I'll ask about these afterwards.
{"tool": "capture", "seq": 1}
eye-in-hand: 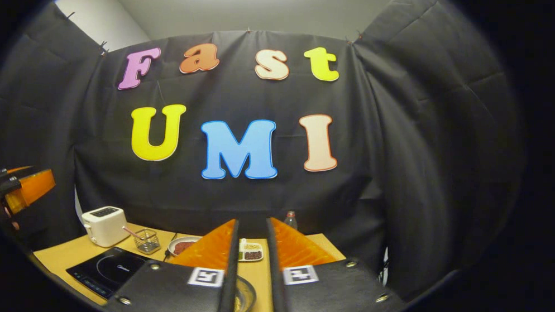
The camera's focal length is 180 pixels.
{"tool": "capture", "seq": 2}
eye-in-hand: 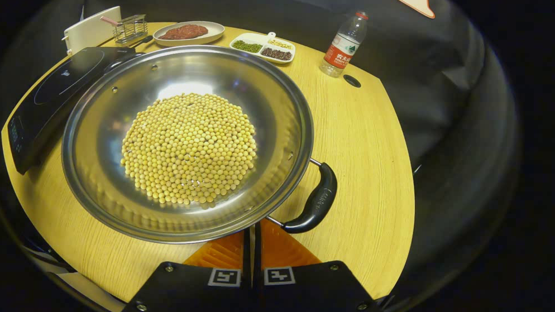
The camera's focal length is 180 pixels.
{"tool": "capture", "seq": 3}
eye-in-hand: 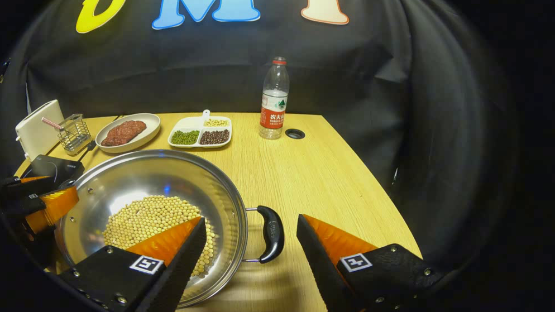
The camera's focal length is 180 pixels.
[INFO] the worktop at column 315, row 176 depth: 35cm
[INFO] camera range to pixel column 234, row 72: 48cm
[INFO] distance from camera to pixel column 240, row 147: 41cm
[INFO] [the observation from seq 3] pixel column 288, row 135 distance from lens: 47cm
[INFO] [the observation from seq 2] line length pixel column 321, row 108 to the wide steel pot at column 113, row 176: 34cm
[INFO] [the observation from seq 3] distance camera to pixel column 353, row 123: 63cm
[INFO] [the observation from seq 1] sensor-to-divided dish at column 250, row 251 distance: 65cm
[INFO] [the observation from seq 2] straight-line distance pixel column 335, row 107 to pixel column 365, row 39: 35cm
